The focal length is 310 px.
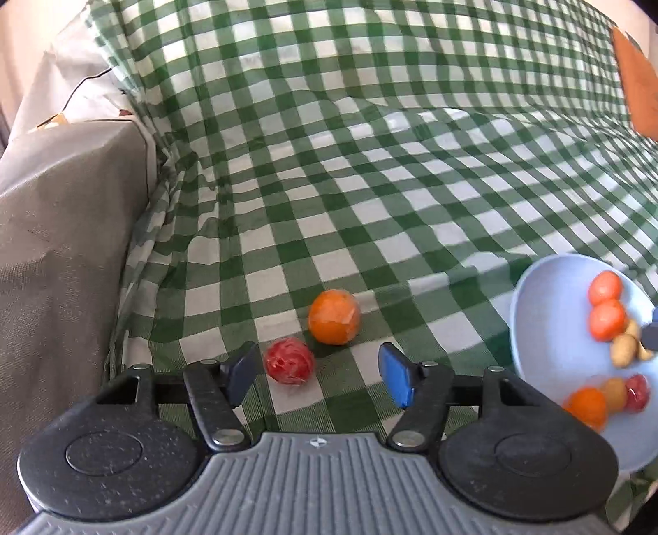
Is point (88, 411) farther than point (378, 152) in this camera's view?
No

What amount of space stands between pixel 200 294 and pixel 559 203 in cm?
44.4

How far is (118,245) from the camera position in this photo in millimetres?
239

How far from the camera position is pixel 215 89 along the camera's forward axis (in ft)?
1.293

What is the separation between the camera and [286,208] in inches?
13.01

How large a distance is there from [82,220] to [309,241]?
8.27 inches

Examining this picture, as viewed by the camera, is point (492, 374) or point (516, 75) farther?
point (516, 75)

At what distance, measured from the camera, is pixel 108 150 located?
0.228 m

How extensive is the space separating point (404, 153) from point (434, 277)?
9.47 inches

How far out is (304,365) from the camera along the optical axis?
0.186m

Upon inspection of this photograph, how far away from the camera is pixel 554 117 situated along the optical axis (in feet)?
1.527

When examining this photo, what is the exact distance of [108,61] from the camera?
0.301m

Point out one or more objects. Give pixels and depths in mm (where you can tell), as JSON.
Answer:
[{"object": "orange cushion", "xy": [638, 82]}, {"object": "small red fruit", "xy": [290, 361], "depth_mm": 185}, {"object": "grey-brown covered armrest", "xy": [62, 231], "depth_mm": 162}]

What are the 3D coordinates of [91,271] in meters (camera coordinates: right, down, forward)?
(-0.177, -0.002, 0.186)

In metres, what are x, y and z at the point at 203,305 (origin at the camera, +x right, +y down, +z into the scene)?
(-0.102, 0.027, 0.250)

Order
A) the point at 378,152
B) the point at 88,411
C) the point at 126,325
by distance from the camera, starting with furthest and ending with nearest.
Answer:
the point at 378,152
the point at 126,325
the point at 88,411

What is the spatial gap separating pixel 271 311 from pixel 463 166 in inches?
12.77

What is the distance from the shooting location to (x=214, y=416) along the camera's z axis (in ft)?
0.220
